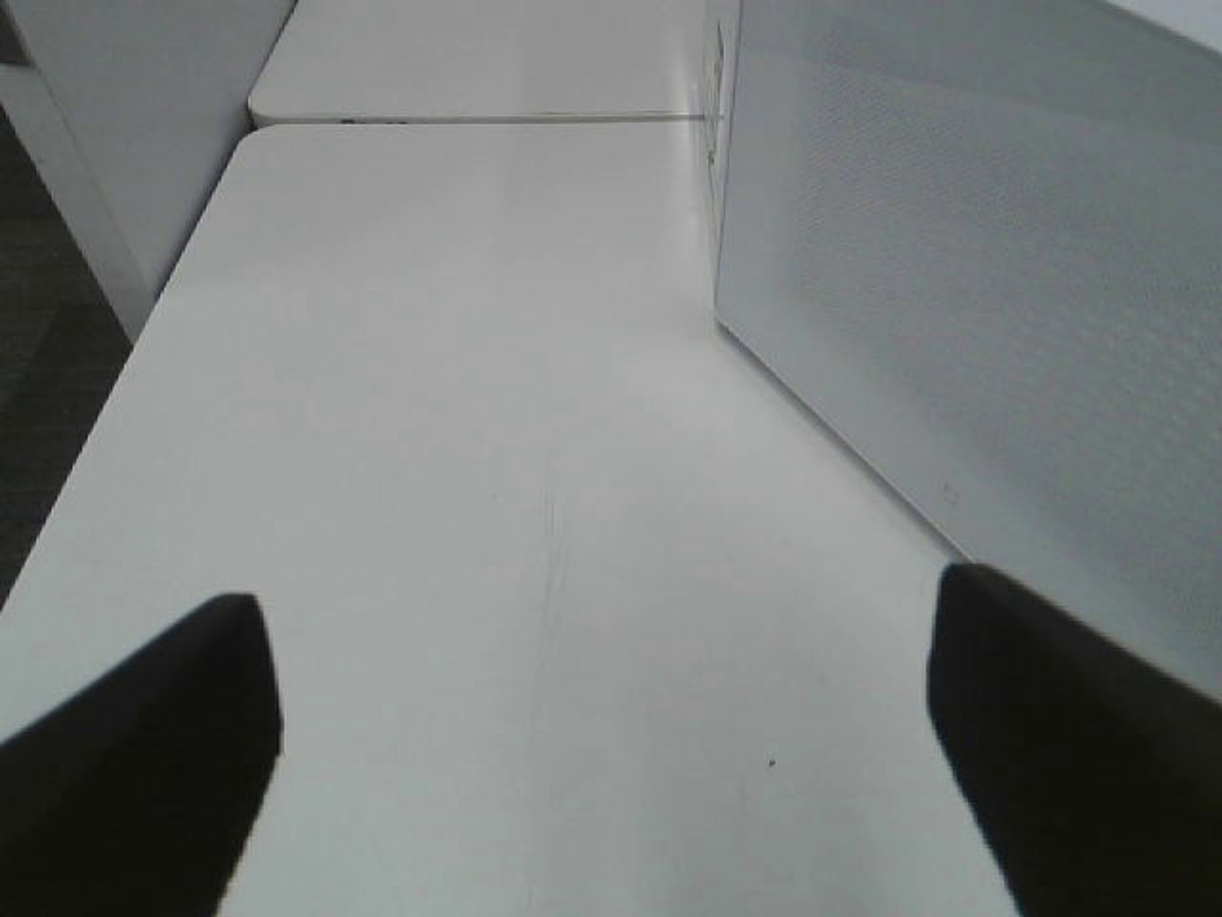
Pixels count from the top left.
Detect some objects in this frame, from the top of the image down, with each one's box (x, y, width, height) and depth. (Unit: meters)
- gray partition panel: [718, 0, 504, 697], 0.353 m
- gray partition panel: [0, 0, 294, 336], 0.570 m

